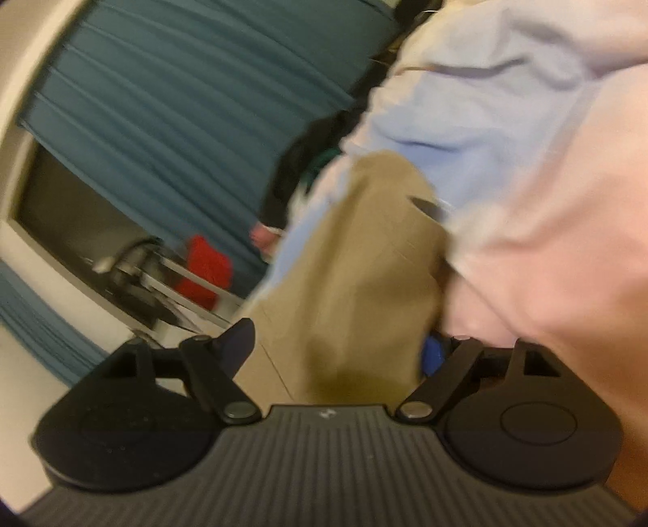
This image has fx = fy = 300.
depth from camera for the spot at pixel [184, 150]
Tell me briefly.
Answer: 127.1 cm or so.
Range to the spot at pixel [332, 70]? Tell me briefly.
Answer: Depth: 133.3 cm.
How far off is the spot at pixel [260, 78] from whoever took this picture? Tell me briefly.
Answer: Its depth is about 127.3 cm.
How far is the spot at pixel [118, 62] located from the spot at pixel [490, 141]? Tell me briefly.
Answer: About 182.2 cm, straight-line.
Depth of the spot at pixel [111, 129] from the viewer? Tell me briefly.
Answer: I'd say 115.0 cm.
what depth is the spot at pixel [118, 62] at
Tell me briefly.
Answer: About 108.0 cm from the camera.
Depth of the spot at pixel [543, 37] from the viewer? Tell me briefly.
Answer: I'd estimate 10.4 cm.
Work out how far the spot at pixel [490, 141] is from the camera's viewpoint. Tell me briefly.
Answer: Roughly 13.2 cm.
